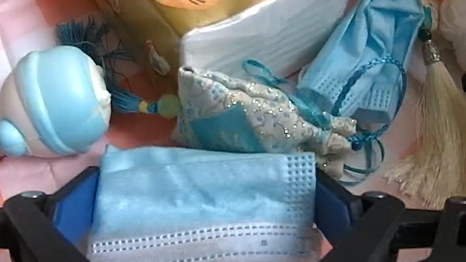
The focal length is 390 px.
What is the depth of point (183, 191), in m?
0.128
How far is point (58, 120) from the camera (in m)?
0.141
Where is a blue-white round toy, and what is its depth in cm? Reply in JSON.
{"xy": [58, 107], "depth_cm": 14.0}
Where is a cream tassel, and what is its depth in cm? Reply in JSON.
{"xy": [445, 132], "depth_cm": 17.3}
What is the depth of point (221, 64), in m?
0.156
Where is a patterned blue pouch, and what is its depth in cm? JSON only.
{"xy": [252, 116], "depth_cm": 14.0}
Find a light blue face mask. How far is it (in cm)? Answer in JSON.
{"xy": [205, 200], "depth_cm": 12.6}
